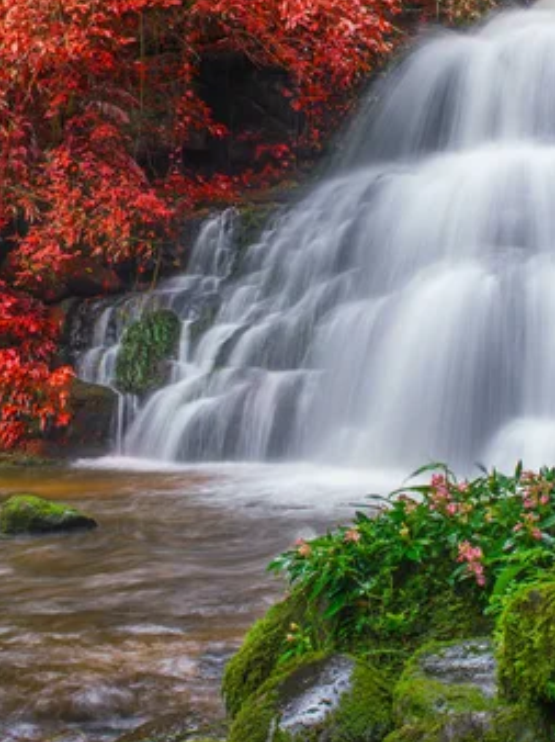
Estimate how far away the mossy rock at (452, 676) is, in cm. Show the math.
Edge pixels: (394, 691), (496, 671)
True size ≈ 30.9 cm
Size in pixels = √((496 - 394)² + (691 - 671)²) = 104 px
Focal length ≈ 970 px
Depth = focal length × true size / size in pixels = 970 × 30.9 / 104 = 288.2 cm
